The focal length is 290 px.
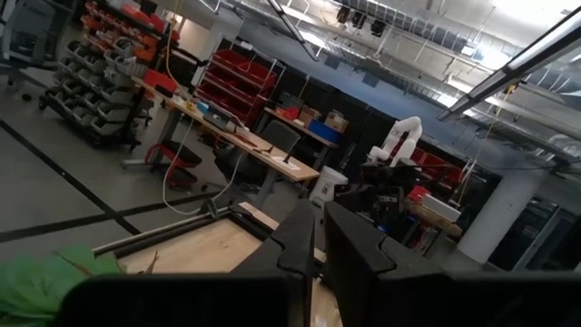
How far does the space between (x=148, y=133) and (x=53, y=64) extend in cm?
128.0

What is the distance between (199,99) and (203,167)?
3.489 feet

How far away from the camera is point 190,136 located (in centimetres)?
401.6

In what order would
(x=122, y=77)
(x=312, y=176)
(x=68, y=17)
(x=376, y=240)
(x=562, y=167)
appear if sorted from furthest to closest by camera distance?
(x=562, y=167)
(x=68, y=17)
(x=122, y=77)
(x=312, y=176)
(x=376, y=240)

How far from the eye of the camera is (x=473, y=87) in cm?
379.7

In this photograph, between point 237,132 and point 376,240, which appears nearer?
point 376,240

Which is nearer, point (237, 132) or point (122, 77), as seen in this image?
point (237, 132)

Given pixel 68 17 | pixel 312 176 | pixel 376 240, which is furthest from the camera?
pixel 68 17

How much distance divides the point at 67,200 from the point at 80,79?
5.706ft

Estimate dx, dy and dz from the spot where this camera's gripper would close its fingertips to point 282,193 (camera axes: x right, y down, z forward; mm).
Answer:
(-150, 377, 4115)

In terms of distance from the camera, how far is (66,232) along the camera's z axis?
1783mm

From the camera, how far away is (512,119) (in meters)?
4.054

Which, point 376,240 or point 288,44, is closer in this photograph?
point 376,240

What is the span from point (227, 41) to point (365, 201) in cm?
546.6

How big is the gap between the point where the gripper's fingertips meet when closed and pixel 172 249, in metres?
0.588

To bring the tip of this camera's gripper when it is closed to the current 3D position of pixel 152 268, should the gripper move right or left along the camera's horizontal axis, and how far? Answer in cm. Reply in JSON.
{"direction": "left", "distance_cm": 26.6}

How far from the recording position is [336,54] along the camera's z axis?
516.2 cm

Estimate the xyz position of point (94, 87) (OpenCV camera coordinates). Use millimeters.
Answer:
(-2078, -826, 3057)

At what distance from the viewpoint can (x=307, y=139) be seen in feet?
15.880

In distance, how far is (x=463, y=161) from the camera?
4.396 meters

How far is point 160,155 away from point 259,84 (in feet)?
7.940

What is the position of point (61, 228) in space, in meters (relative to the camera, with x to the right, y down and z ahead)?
(-1.428, 0.384, 1.793)

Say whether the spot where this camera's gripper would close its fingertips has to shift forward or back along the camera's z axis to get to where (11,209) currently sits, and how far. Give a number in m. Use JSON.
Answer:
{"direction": "forward", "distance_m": 1.633}

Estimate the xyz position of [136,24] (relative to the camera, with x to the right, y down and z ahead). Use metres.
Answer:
(-1.623, -1.480, 3.028)

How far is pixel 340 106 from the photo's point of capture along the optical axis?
4950 mm

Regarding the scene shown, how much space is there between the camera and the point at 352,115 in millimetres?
4888

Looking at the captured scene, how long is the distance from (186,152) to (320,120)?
2.458m
